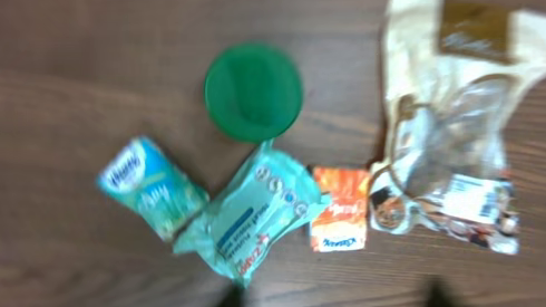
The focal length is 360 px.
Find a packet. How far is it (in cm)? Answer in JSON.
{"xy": [470, 51], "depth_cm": 30.3}
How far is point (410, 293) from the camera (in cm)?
36.8
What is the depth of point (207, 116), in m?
0.313
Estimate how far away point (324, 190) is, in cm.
31.1
